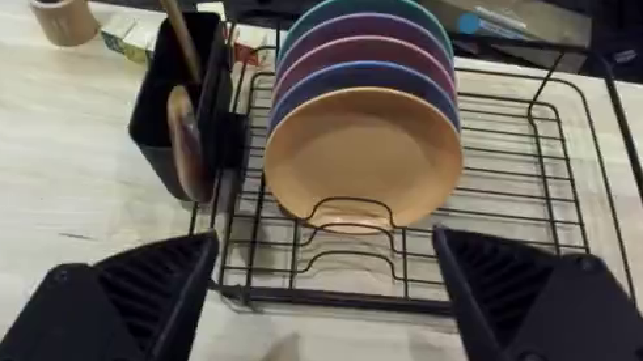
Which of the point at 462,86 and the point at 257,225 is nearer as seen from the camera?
the point at 257,225

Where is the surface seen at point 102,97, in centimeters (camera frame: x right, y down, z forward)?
(-25.2, -9.6, 55.4)

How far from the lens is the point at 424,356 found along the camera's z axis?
0.443 meters

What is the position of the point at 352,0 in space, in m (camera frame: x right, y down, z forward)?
(0.027, -0.156, 0.421)

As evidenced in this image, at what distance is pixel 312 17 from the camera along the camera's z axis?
432 mm

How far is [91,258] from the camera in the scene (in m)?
0.457

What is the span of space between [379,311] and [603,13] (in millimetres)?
2183

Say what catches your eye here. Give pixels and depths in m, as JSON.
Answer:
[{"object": "rack", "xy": [549, 202], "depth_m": 0.540}]

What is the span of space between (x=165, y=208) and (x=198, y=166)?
8.92 inches

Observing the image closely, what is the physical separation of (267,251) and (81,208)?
0.193 metres

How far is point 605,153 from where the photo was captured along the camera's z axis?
588mm

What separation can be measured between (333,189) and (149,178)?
0.649 ft

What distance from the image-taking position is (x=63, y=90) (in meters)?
0.553

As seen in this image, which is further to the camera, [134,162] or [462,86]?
[462,86]

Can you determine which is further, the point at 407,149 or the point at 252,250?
the point at 252,250

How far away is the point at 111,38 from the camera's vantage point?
1.866ft

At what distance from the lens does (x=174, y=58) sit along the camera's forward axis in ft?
1.521

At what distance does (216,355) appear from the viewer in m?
0.424
